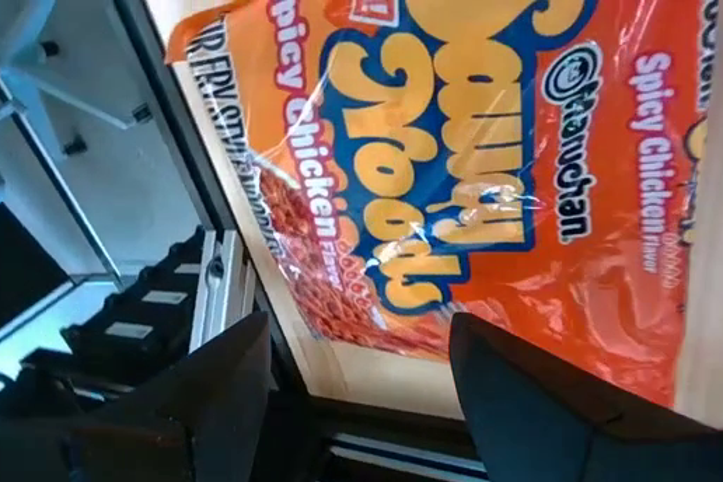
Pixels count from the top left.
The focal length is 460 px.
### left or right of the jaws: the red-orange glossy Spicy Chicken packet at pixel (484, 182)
The answer is right.

